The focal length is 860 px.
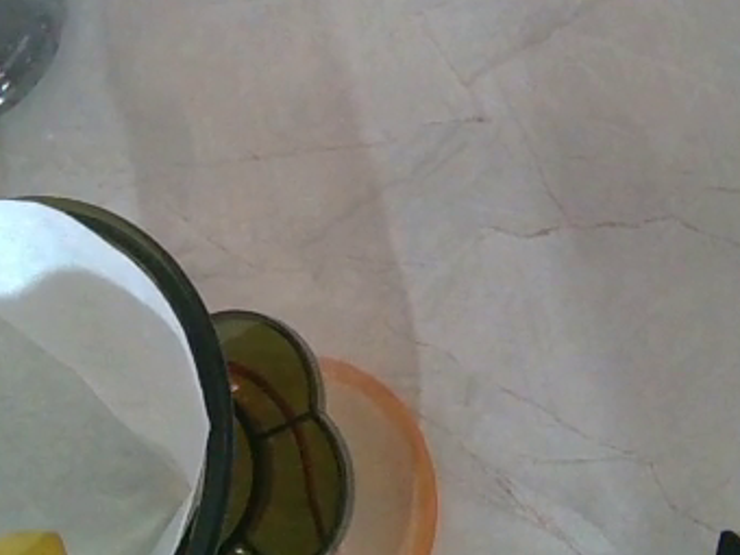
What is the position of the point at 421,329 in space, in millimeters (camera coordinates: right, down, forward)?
(19, 19, 318)

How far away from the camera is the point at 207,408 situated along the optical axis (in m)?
0.15

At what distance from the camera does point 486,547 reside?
289 mm

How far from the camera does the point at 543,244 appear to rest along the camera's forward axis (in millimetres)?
313

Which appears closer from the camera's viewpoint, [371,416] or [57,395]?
[57,395]

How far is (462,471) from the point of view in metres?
0.30

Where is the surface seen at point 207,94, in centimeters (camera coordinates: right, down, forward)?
(-7.2, -8.1, 37.9)

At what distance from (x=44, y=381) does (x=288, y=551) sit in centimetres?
7.2

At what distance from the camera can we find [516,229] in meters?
0.32

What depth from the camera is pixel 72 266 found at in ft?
0.55

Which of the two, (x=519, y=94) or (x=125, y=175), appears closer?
(x=519, y=94)

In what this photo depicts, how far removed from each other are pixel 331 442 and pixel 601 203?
148 mm

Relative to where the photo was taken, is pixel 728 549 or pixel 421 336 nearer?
pixel 728 549

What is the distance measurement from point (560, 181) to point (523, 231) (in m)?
0.02

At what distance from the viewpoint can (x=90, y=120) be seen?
39.6 cm

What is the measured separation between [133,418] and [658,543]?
17.0 cm

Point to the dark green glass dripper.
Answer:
(216, 464)

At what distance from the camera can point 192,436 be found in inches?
5.83
